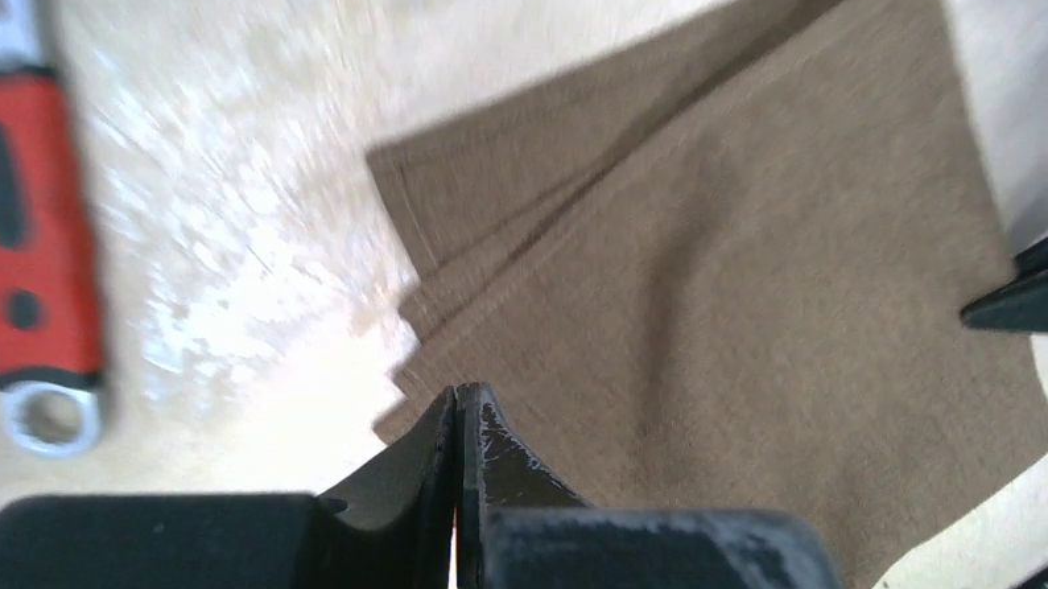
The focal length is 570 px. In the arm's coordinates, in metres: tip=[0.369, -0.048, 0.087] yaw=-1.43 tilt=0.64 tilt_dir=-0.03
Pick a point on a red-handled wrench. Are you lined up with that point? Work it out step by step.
Red-handled wrench: at (20, 229)
Going straight down, the gripper lands at: (450, 325)
Offset right in the picture: about -0.138 m
Offset up in the picture: about 0.040 m
Picture right, in the arm's axes = (cos(yaw), sin(yaw)) = (cos(-1.43), sin(-1.43)) = (0.140, -0.990)
Picture up, in the arm's axes = (-sin(yaw), cos(yaw)) = (0.990, 0.140)
Move = offset right * picture right + offset up * picture up = -0.138 * (0.140, -0.990) + 0.040 * (0.990, 0.140) = (0.020, 0.142) m
Goal = tip + move = (0.369, -0.048) + (0.020, 0.142) = (0.389, 0.094) m
Distance to move = sqrt(0.020^2 + 0.142^2) = 0.143 m
Lined up (within 0.02 m)? 0.143 >= 0.02, so no
